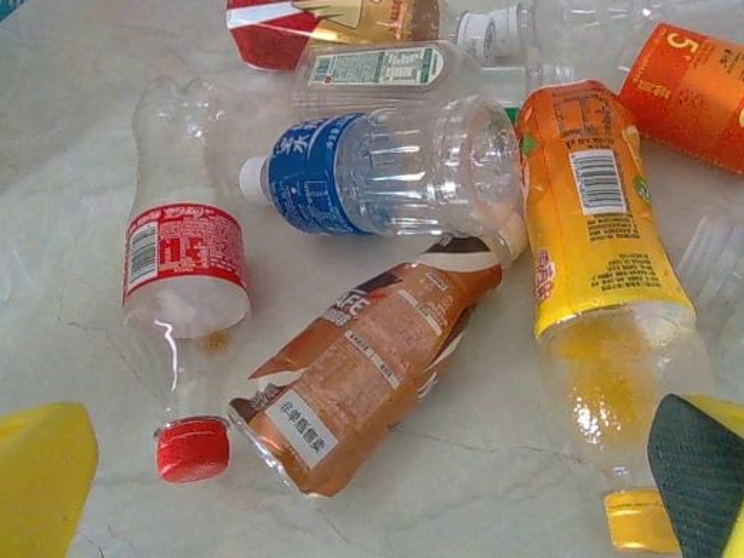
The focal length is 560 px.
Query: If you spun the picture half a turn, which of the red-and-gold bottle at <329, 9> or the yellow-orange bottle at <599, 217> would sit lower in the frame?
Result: the red-and-gold bottle
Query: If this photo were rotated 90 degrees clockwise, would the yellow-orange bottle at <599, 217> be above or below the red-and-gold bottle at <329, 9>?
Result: below
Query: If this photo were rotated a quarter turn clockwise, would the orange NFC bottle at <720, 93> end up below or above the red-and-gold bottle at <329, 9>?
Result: below
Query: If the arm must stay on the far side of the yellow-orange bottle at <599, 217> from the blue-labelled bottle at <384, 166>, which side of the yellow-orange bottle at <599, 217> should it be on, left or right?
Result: right
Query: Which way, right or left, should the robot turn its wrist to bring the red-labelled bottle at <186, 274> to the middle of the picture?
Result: left
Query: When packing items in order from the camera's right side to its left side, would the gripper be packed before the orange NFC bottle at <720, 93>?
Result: no
